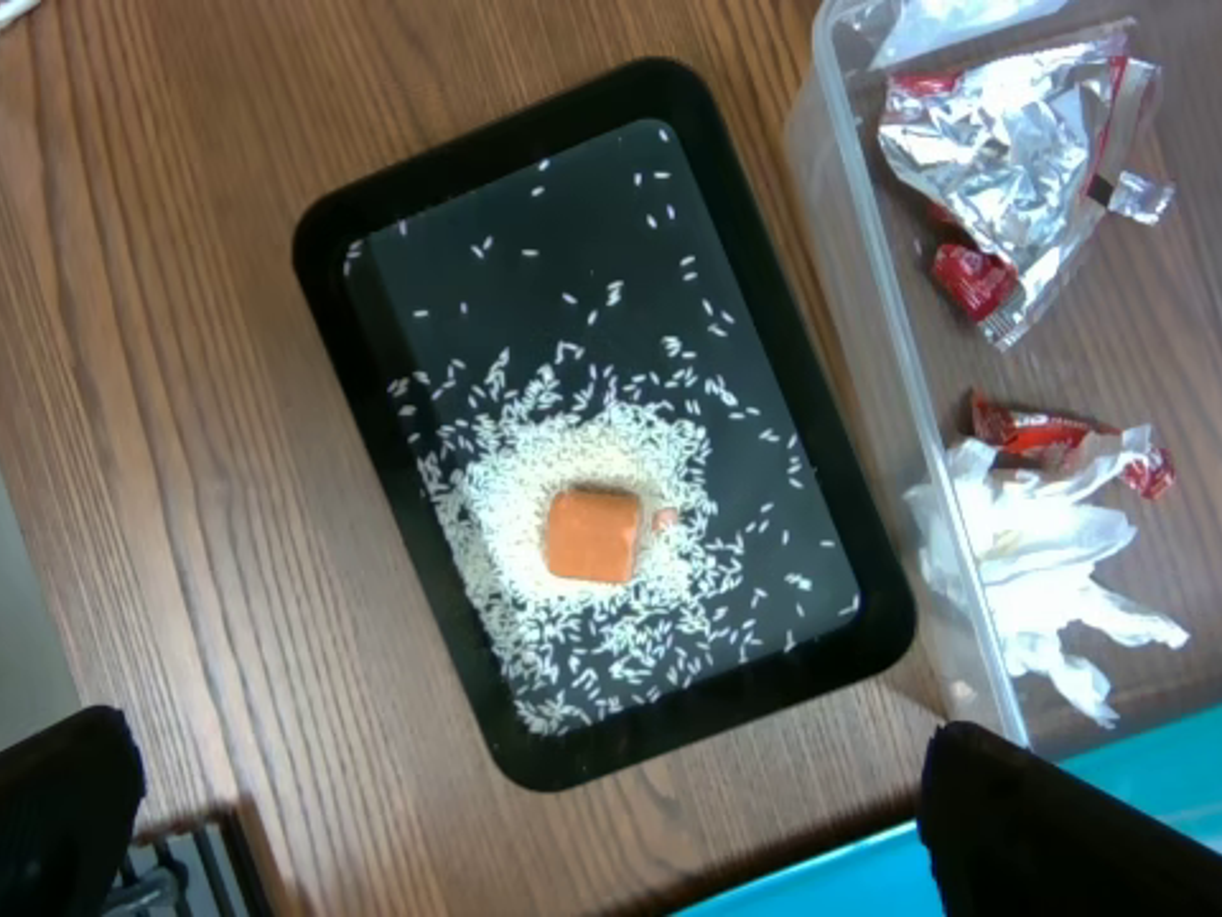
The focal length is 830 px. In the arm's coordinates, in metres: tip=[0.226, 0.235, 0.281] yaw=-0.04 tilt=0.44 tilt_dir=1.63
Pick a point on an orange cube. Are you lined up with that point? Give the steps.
Orange cube: at (591, 533)
Spot straight below the gripper: (556, 529)
Error right in the picture ≈ 0.015 m
Error up in the picture ≈ -0.001 m
Picture right, in the arm's axes = (cos(yaw), sin(yaw)) = (cos(-0.04), sin(-0.04)) = (0.999, -0.040)
Picture up, in the arm's axes = (-sin(yaw), cos(yaw)) = (0.040, 0.999)
Move = error right · picture right + error up · picture up = 0.015 · (0.999, -0.040) + (-0.001) · (0.040, 0.999) = (0.015, -0.002) m
Target = tip + move = (0.226, 0.235) + (0.015, -0.002) = (0.241, 0.233) m
Length of the move = √(0.015² + (-0.002)²) = 0.015 m
Lined up (within 0.02 m)? 0.015 < 0.02, so yes
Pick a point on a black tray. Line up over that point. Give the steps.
Black tray: at (477, 281)
Spot straight below the gripper: (556, 529)
Error right in the picture ≈ -0.038 m
Error up in the picture ≈ 0.111 m
Picture right, in the arm's axes = (cos(yaw), sin(yaw)) = (cos(-0.04), sin(-0.04)) = (0.999, -0.040)
Picture up, in the arm's axes = (-sin(yaw), cos(yaw)) = (0.040, 0.999)
Move = error right · picture right + error up · picture up = -0.038 · (0.999, -0.040) + 0.111 · (0.040, 0.999) = (-0.034, 0.112) m
Target = tip + move = (0.226, 0.235) + (-0.034, 0.112) = (0.192, 0.347) m
Length of the move = √((-0.034)² + 0.112²) = 0.117 m
Lined up already (within 0.02 m)? 0.117 ≥ 0.02, so no
